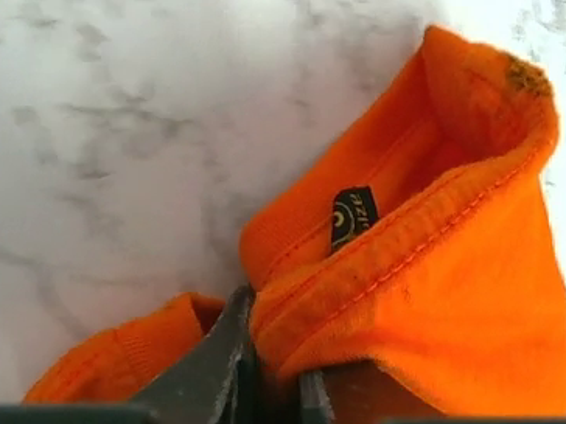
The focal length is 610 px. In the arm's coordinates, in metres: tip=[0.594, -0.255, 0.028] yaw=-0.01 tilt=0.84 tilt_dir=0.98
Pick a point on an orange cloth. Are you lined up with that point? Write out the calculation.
Orange cloth: pixel (450, 295)
Spot straight below the gripper: (257, 285)
Error right in the picture ≈ 0.016 m
Error up in the picture ≈ 0.009 m
Picture right, in the arm's axes = (cos(yaw), sin(yaw)) = (cos(-0.01), sin(-0.01)) = (1.000, -0.010)
Picture up, in the arm's axes = (-sin(yaw), cos(yaw)) = (0.010, 1.000)
Move = error right * picture right + error up * picture up = 0.016 * (1.000, -0.010) + 0.009 * (0.010, 1.000) = (0.016, 0.009) m
New position = tip + move = (0.594, -0.255) + (0.016, 0.009) = (0.610, -0.246) m
Distance to move = sqrt(0.016^2 + 0.009^2) = 0.018 m
Lined up (within 0.02 m)? 0.018 < 0.02, so yes
